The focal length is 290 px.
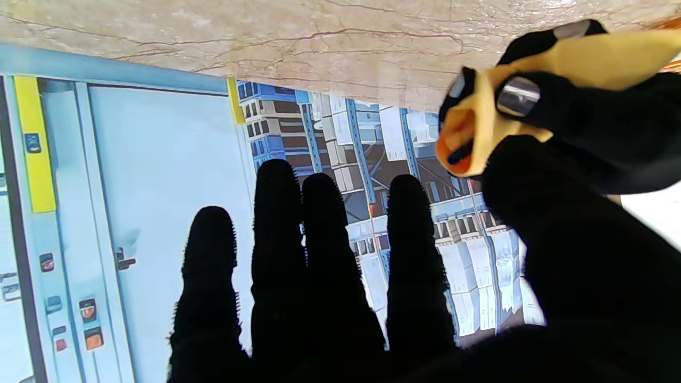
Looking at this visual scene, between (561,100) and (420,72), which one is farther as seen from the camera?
(420,72)

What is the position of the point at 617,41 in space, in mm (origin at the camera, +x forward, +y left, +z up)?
(134, -131, 70)

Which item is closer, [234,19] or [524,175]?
[524,175]

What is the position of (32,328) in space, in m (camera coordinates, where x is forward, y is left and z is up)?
(0.268, 0.290, -0.130)

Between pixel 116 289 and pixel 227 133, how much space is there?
0.737ft

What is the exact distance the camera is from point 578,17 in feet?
1.020

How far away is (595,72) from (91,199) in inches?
16.89

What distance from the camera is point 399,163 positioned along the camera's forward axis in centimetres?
60.4

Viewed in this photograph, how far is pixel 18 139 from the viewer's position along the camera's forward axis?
282 millimetres

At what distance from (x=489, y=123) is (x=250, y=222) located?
33.7cm

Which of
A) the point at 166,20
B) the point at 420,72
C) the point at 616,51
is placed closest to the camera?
the point at 616,51

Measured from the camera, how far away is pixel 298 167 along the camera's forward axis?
1.507 ft

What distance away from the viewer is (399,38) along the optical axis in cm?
33.0

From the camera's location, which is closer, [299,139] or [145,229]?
[145,229]

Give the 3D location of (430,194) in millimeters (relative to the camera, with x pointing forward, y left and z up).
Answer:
(642, -199, -8)

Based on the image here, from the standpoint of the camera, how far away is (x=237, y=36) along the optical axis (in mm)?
301

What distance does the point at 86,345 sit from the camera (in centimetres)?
28.7

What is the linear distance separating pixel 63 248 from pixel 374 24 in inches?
15.35

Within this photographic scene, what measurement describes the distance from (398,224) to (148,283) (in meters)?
0.325

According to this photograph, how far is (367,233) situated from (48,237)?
0.412m

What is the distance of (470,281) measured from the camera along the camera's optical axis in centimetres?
68.1

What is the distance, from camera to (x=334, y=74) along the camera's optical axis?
1.373 ft

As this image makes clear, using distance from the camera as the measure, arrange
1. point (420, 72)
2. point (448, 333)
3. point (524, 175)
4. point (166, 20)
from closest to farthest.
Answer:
point (524, 175), point (448, 333), point (166, 20), point (420, 72)
